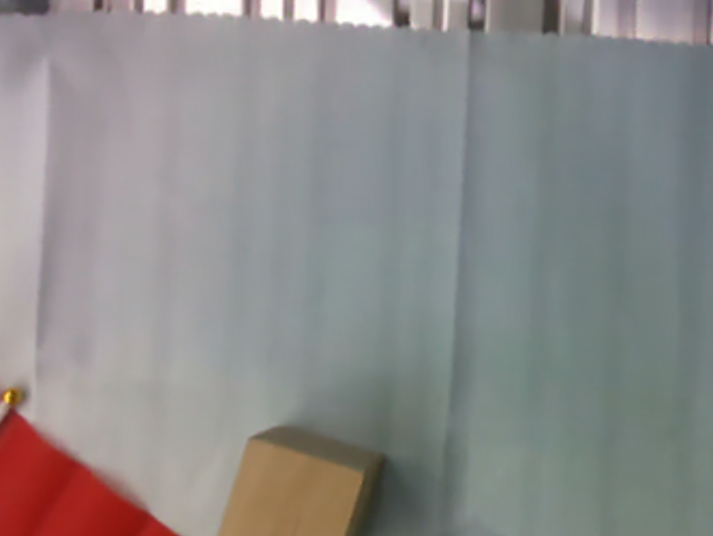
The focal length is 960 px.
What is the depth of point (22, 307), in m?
0.509
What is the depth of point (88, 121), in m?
0.510
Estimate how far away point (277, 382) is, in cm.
51.1
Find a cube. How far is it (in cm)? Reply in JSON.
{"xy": [307, 474], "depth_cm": 45.2}
